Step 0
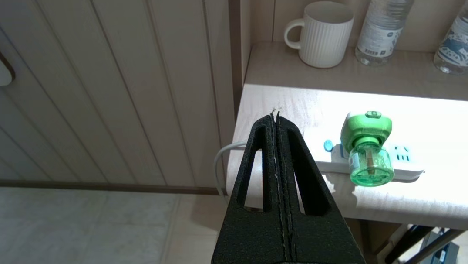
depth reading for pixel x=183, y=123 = 34.1 inches
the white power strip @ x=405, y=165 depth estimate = 14.2 inches
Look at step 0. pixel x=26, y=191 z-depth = 48.9 inches
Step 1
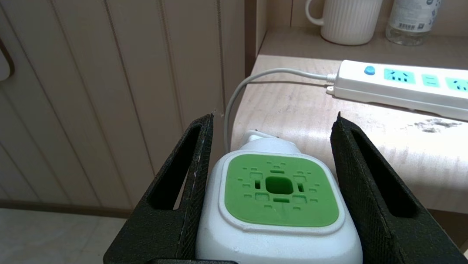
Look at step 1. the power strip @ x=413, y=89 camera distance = 11.6 inches
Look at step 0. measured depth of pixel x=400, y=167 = 14.1 inches
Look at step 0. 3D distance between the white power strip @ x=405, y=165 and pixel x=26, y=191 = 56.4 inches
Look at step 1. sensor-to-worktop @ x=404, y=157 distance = 10.4 inches
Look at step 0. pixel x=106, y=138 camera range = 37.6 inches
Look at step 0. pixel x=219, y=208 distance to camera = 43.8 inches
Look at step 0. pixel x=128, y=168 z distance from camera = 42.4 inches
